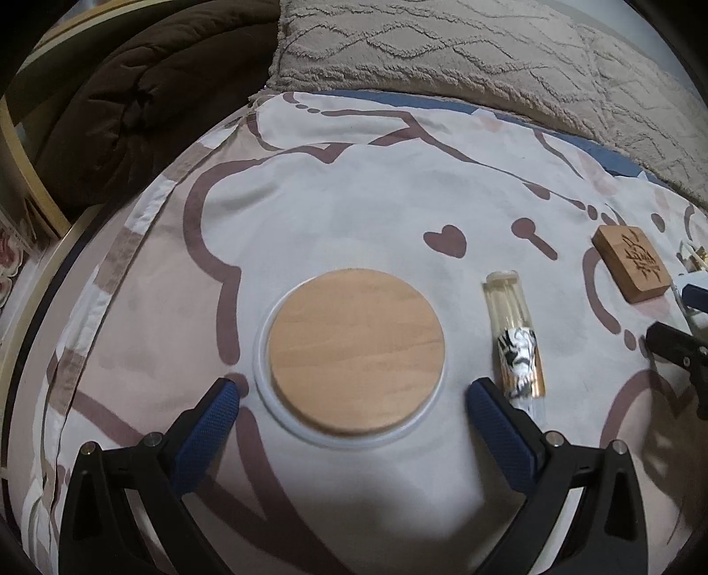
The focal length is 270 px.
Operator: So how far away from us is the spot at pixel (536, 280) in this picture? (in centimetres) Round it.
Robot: It's about 12 cm away.
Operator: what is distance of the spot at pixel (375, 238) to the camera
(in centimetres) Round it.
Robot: That's 14 cm.
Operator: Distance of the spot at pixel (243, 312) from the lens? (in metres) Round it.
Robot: It's roughly 0.12 m from the lens.
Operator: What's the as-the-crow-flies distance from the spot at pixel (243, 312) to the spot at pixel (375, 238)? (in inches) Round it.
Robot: Roughly 3 in.
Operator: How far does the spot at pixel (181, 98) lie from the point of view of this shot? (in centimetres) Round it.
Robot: Estimated at 21 cm.
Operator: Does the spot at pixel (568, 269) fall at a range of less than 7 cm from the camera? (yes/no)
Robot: no
